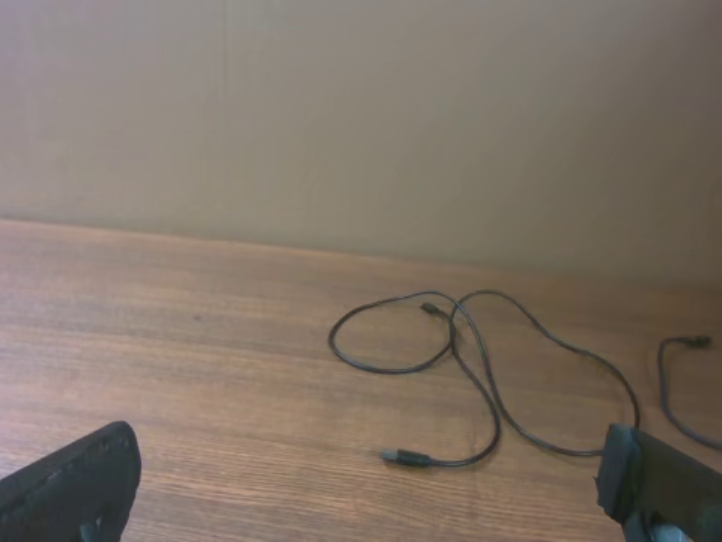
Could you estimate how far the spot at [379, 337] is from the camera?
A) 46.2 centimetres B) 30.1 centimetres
A)
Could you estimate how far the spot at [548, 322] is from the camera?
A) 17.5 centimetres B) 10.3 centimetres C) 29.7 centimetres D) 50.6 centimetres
D)
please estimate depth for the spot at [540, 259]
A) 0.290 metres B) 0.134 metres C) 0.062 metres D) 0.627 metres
D)
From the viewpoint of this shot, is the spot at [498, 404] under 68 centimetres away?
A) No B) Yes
B)
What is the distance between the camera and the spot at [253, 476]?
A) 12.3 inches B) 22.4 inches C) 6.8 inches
A)
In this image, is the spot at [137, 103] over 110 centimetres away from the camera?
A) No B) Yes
A)
